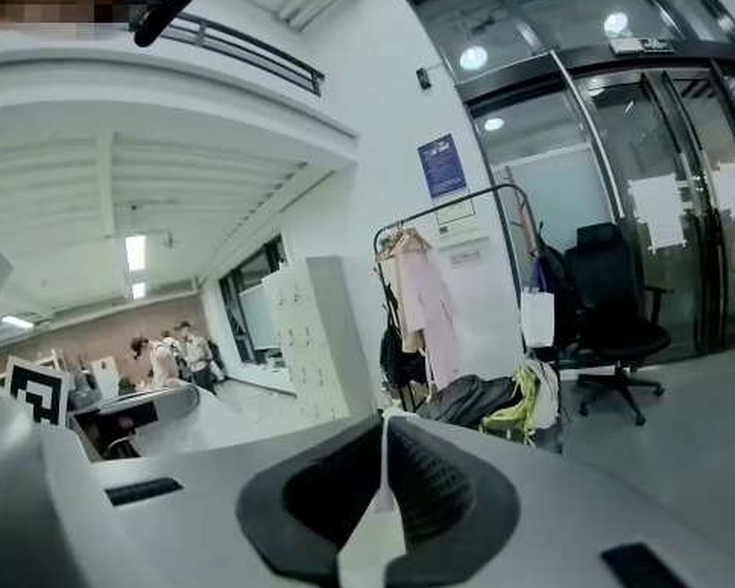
Query: How long would a straight line from the black clothes rack at column 459, row 268 to the spot at pixel column 445, row 233 be? Use a full sentence.
Result: A straight line from the black clothes rack at column 459, row 268 to the spot at pixel column 445, row 233 would be 0.29 m long.
Query: please estimate depth for the spot at pixel column 498, row 328
Use a full sentence.
Result: In camera coordinates, the spot at pixel column 498, row 328 has a depth of 1.59 m.
Query: Need to know the nearer one: the spot at pixel column 292, row 222 or the black clothes rack at column 459, row 268. Use a full sentence.
Result: In the depth comparison of the spot at pixel column 292, row 222 and the black clothes rack at column 459, row 268, the closer one is the black clothes rack at column 459, row 268.
Query: What's the straight distance from the spot at pixel column 292, row 222 over to the spot at pixel column 498, row 328? Use a full sentence.
Result: Measured in 3D, the distance from the spot at pixel column 292, row 222 to the spot at pixel column 498, row 328 is 2.57 m.
Query: Say how far the spot at pixel column 286, row 353 is from the spot at pixel column 424, row 134. Use a full sentence.
Result: Going straight from the spot at pixel column 286, row 353 to the spot at pixel column 424, row 134 covers 2.58 m.
Query: Tell me which of the spot at pixel column 509, row 353 and the spot at pixel column 286, row 353 sits nearer to the lens. Use a full sentence.
Result: Comparing the spot at pixel column 509, row 353 and the spot at pixel column 286, row 353, the smaller distance from the camera belongs to the spot at pixel column 509, row 353.
Query: How far is the spot at pixel column 445, row 233 from me, looking through this camera? Use a full sentence.
Result: The spot at pixel column 445, row 233 has a depth from the camera of 1.69 m.
Query: What's the depth of the spot at pixel column 424, row 134 in this frame? Use a full sentence.
Result: The estimated depth of the spot at pixel column 424, row 134 from the camera is 1.64 m.
